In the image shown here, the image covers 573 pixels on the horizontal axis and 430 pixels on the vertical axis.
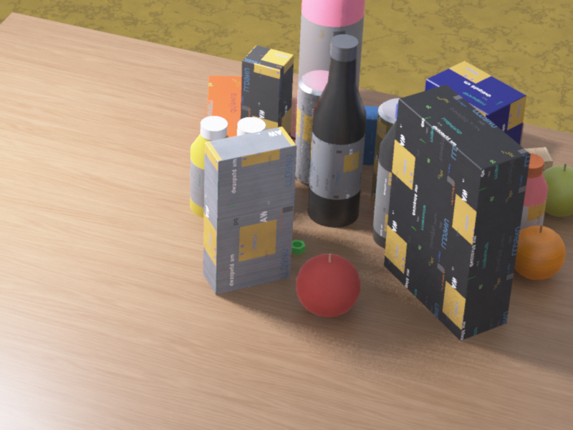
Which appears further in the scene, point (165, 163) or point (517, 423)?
point (165, 163)

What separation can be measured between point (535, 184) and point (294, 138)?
0.35 m

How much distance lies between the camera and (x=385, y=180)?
1996 millimetres

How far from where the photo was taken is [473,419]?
5.976ft

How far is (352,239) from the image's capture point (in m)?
2.06

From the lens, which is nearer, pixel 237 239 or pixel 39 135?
pixel 237 239

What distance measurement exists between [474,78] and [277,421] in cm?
49.2

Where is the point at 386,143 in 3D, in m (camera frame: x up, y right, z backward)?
(0.078, 0.110, -1.981)

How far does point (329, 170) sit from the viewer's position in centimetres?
203.0

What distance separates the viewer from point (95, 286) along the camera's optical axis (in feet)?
6.47

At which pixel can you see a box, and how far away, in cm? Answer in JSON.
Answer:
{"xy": [455, 210], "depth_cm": 185.4}

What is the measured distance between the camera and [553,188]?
2.08 metres

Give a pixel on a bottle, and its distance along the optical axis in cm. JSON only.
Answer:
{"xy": [337, 141], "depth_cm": 200.5}

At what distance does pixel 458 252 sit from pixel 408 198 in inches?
3.70

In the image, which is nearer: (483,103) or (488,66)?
(483,103)

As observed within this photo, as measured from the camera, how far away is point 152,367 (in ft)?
6.13

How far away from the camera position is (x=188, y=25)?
3796 mm

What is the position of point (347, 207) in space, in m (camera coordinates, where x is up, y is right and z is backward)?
(0.009, 0.070, -2.063)

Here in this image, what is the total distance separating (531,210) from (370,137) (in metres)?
0.24
